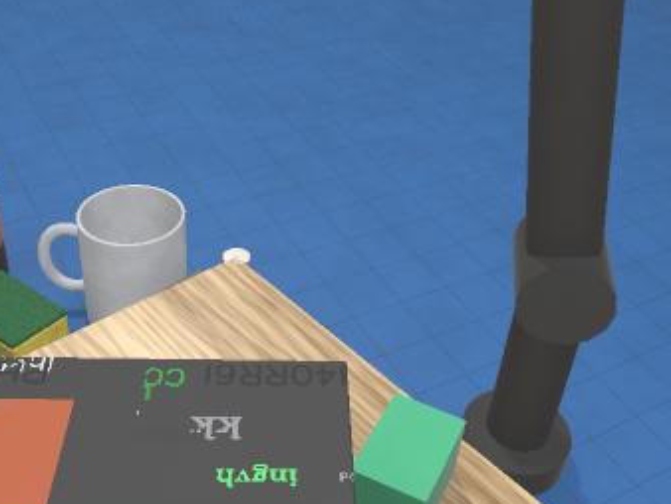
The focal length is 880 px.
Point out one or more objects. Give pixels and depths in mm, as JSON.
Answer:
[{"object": "mug", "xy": [122, 264], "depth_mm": 741}]

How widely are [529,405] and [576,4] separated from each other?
1.015ft

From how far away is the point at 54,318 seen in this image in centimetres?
76.4

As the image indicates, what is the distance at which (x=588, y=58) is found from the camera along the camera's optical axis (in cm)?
47.8

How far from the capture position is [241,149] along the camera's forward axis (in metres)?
1.055

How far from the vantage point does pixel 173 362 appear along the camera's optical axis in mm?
304

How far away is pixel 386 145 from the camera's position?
1.088 m

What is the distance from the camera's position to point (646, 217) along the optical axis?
1.007 meters

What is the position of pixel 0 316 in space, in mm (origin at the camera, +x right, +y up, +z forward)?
(-277, -53, 761)

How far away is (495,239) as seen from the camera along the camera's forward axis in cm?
95.2

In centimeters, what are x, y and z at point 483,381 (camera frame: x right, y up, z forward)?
(13.2, -11.5, 78.3)

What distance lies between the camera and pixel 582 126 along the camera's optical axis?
50.3cm
